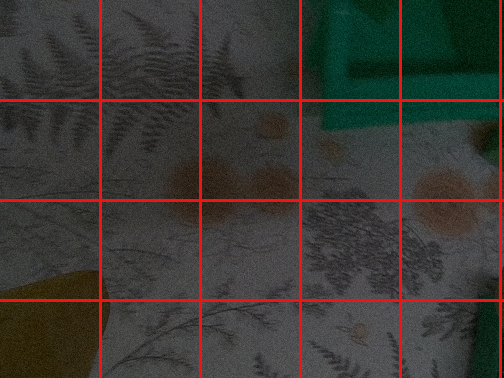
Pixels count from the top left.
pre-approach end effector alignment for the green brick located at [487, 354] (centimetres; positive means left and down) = [-9.8, +11.3]
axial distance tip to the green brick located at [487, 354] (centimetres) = 6.3
